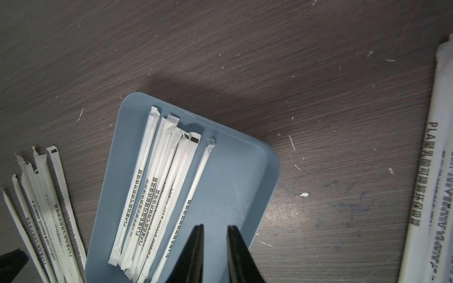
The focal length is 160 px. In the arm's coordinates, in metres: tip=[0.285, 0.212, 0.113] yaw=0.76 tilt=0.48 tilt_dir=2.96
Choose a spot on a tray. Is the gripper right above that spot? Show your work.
Tray: at (239, 178)
Where the gripper would land: (245, 181)
Error right in the picture ≈ -0.007 m
Error up in the picture ≈ 0.003 m
Picture right, in the arm's axes = (cos(yaw), sin(yaw)) = (cos(0.76), sin(0.76)) = (0.725, 0.689)
Picture up, in the arm's axes = (-sin(yaw), cos(yaw)) = (-0.689, 0.725)
Move = error right × picture right + error up × picture up = -0.007 × (0.725, 0.689) + 0.003 × (-0.689, 0.725) = (-0.007, -0.003) m
Goal = tip + move = (0.285, 0.212) + (-0.007, -0.003) = (0.278, 0.209) m
Length of the move = √((-0.007)² + (-0.003)²) = 0.008 m
Lined up (within 0.02 m)? 0.008 < 0.02, so yes
